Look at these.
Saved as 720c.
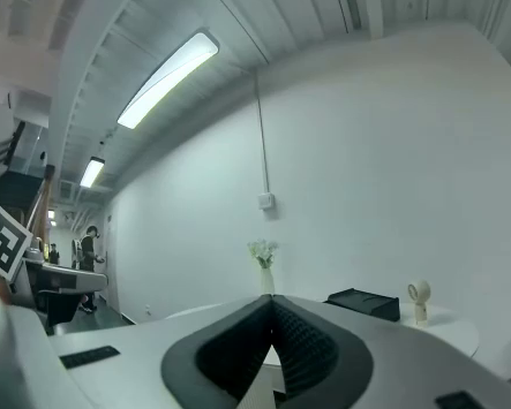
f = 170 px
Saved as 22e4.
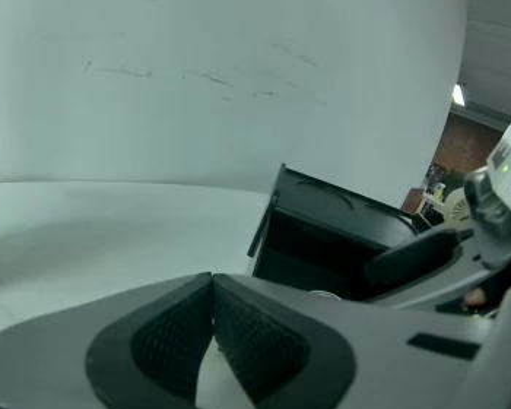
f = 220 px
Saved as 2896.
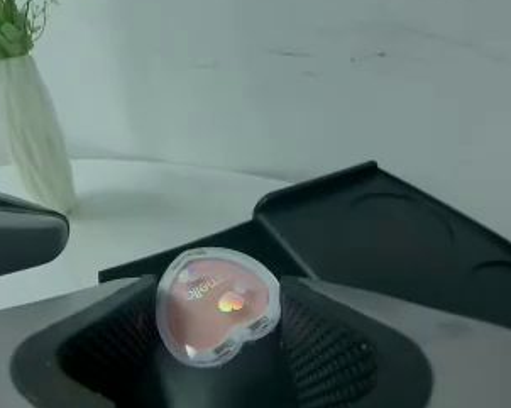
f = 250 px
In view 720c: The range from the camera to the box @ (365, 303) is forty-six centimetres.
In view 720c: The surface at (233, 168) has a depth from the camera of one hundred nineteen centimetres.
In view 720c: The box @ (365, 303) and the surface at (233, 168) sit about one hundred six centimetres from each other.
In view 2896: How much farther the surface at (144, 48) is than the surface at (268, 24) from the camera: five centimetres.
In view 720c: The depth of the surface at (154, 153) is two hundred five centimetres.
